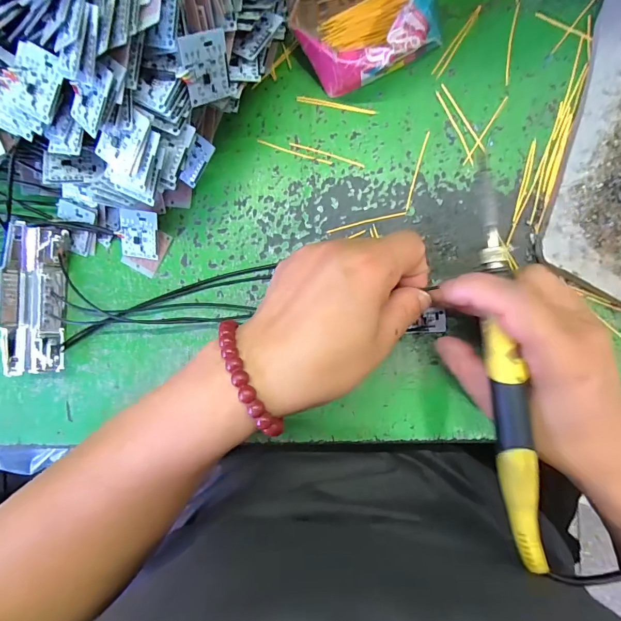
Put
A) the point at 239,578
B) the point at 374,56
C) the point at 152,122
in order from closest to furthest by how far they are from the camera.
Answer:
1. the point at 239,578
2. the point at 152,122
3. the point at 374,56

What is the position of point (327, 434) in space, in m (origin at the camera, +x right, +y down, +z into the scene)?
(0.011, 0.084, 0.265)

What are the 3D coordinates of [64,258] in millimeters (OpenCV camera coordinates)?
(-167, -35, 266)

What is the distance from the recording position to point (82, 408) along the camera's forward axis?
0.28 meters

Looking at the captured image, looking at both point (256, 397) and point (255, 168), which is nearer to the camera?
point (256, 397)

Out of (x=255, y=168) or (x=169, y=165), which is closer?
(x=169, y=165)

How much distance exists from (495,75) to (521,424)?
0.721 ft

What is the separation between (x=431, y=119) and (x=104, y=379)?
28.4 cm

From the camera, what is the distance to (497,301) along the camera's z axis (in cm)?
18.4

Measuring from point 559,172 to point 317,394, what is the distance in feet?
0.69

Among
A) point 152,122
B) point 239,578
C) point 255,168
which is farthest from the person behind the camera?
point 255,168

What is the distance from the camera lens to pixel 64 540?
7.38 inches

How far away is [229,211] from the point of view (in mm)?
268

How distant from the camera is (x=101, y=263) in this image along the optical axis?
0.27 metres

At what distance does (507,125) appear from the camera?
0.26m

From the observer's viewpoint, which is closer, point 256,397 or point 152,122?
point 256,397

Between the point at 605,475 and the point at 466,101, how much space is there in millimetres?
234

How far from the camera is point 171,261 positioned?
0.27 meters

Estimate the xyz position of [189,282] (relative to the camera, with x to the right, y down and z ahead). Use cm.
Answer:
(-8.3, -1.9, 27.0)

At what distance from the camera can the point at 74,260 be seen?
271 mm

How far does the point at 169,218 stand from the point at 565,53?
0.925 feet

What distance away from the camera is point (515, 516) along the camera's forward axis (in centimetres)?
19.3

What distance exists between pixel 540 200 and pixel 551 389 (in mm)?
132
